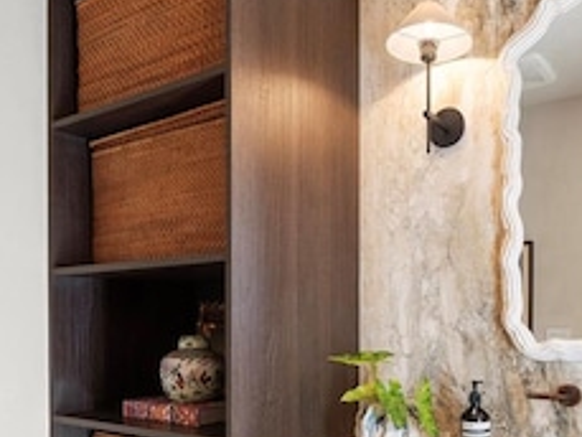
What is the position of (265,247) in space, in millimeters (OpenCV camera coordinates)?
(-44, 86, 1489)

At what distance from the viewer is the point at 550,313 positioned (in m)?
1.39

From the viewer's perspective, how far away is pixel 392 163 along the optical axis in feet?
5.81

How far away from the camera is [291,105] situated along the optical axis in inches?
64.2

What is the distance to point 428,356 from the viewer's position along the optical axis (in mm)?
1599

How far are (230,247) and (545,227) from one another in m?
0.79

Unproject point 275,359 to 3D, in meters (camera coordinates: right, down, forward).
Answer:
(-0.03, 0.37, 1.47)

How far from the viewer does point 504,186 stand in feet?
4.94

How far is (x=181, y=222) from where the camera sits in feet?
5.63

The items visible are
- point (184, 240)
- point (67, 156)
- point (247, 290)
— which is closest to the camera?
point (247, 290)

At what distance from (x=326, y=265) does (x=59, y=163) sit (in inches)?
35.7

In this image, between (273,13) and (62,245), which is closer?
(273,13)

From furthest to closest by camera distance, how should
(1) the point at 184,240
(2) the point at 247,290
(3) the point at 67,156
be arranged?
(3) the point at 67,156
(1) the point at 184,240
(2) the point at 247,290

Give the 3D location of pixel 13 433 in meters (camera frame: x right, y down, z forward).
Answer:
(-0.77, 0.64, 1.78)

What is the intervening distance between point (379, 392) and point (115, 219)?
101 cm

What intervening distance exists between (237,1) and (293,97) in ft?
0.84

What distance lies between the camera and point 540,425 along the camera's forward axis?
1355 millimetres

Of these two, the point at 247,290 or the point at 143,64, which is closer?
the point at 247,290

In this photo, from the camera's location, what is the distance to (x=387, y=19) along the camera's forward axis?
1.90m

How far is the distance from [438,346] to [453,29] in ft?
2.77

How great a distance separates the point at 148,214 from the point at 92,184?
34 centimetres

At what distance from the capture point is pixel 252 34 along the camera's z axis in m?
1.55
